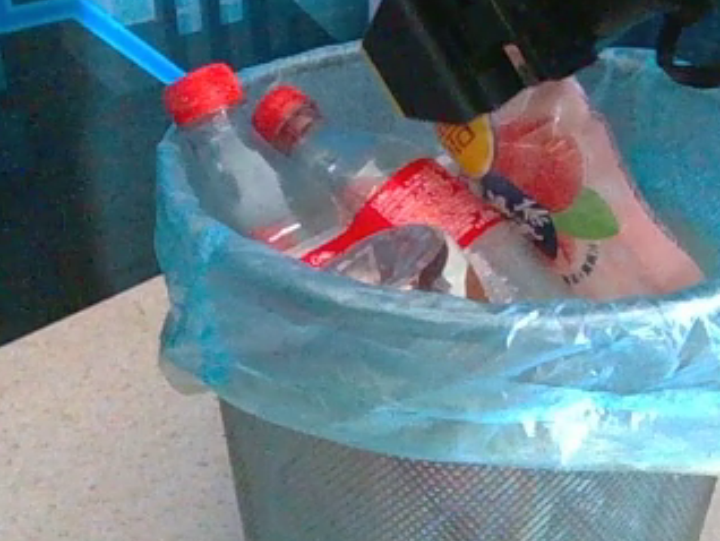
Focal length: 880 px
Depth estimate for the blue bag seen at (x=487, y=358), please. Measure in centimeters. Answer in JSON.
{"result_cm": 25.8}

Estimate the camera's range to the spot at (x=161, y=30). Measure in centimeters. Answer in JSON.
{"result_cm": 70.2}

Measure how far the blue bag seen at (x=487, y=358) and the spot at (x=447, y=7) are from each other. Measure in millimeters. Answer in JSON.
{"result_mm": 135}

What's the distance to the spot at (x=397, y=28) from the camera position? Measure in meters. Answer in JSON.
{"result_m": 0.329}

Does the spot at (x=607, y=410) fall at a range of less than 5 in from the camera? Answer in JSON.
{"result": false}

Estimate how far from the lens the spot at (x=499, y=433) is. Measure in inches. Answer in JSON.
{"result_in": 10.4}

